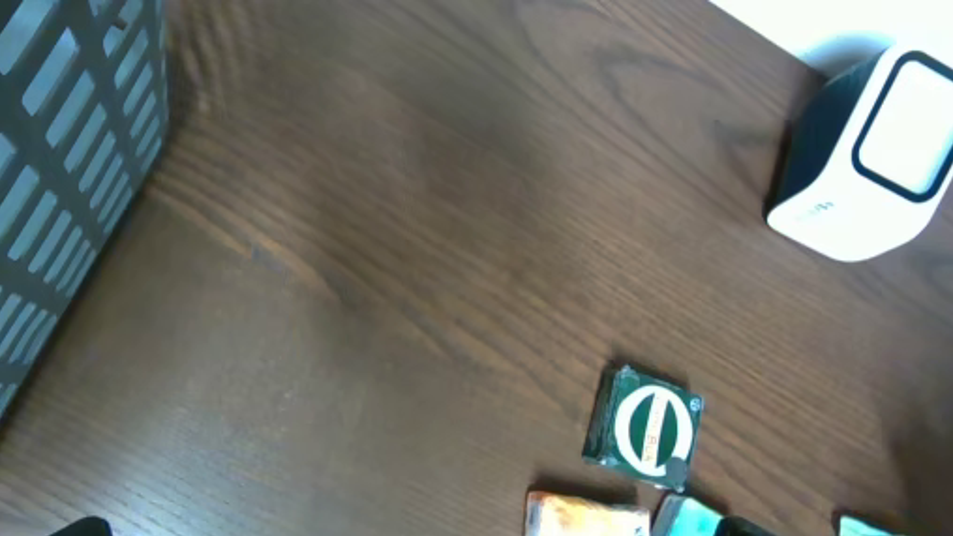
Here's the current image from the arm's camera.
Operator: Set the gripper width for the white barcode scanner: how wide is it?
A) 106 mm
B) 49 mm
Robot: A)
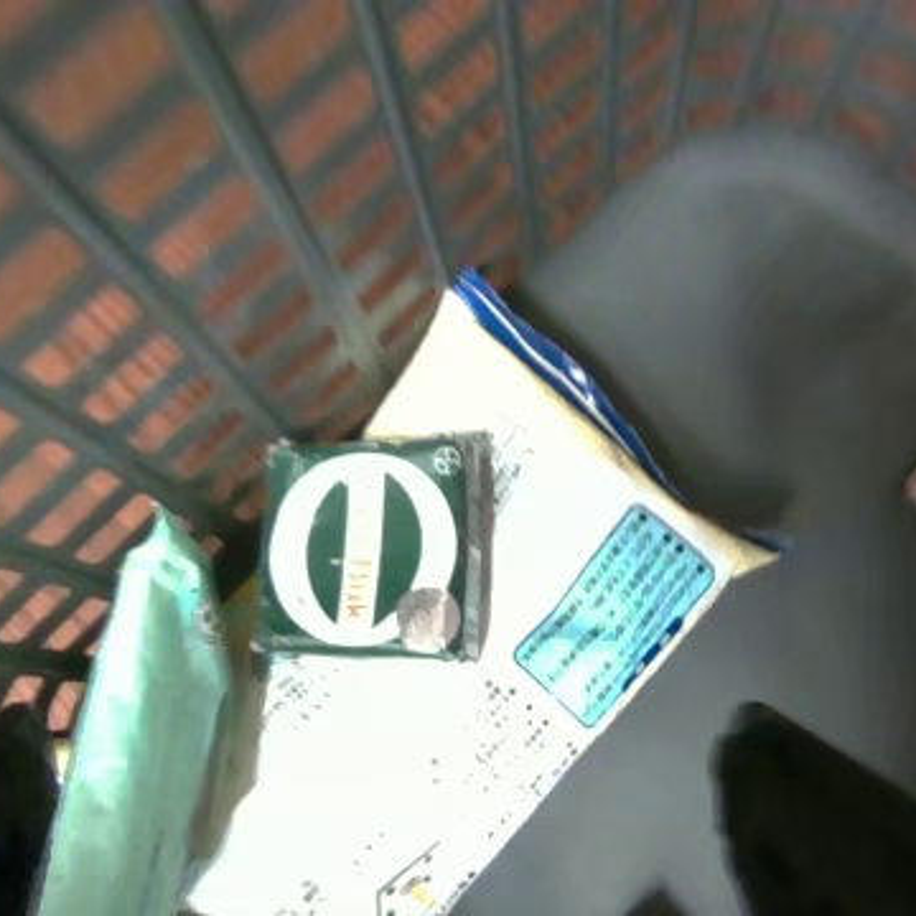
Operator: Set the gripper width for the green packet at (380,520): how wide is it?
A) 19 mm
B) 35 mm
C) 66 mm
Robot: C)
